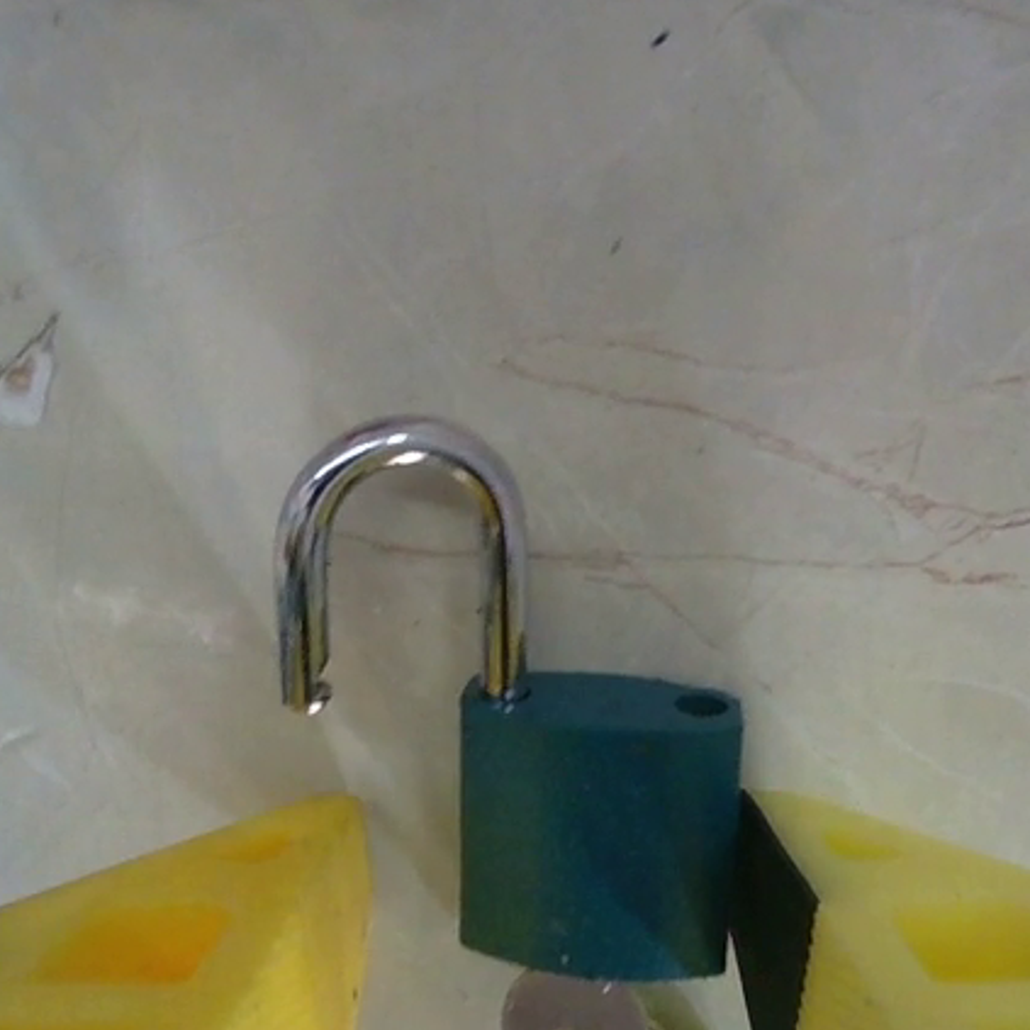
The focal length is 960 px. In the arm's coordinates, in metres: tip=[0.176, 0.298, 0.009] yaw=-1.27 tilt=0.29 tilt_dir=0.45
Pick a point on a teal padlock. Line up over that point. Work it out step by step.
Teal padlock: pixel (597, 836)
Spot straight below the gripper: (551, 848)
Gap right in the image ≈ 0.004 m
Gap up in the image ≈ 0.007 m
Image right, in the arm's axes = (cos(yaw), sin(yaw)) = (cos(-1.27), sin(-1.27)) = (0.296, -0.955)
Image up, in the arm's axes = (-sin(yaw), cos(yaw)) = (0.955, 0.296)
Move = gap right * image right + gap up * image up = 0.004 * (0.296, -0.955) + 0.007 * (0.955, 0.296) = (0.008, -0.002) m
Goal = tip + move = (0.176, 0.298) + (0.008, -0.002) = (0.184, 0.296) m
Distance to move = sqrt(0.008^2 + (-0.002)^2) = 0.008 m
Lined up before moving (within 0.02 m)? 0.008 < 0.02, so yes
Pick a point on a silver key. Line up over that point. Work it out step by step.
Silver key: pixel (578, 1028)
Spot straight below the gripper: (551, 848)
Gap right in the image ≈ 0.003 m
Gap up in the image ≈ -0.018 m
Image right, in the arm's axes = (cos(yaw), sin(yaw)) = (cos(-1.27), sin(-1.27)) = (0.296, -0.955)
Image up, in the arm's axes = (-sin(yaw), cos(yaw)) = (0.955, 0.296)
Move = gap right * image right + gap up * image up = 0.003 * (0.296, -0.955) + (-0.018) * (0.955, 0.296) = (-0.016, -0.008) m
Goal = tip + move = (0.176, 0.298) + (-0.016, -0.008) = (0.160, 0.290) m
Distance to move = sqrt((-0.016)^2 + (-0.008)^2) = 0.018 m
Lined up before moving (within 0.02 m)? 0.018 < 0.02, so yes
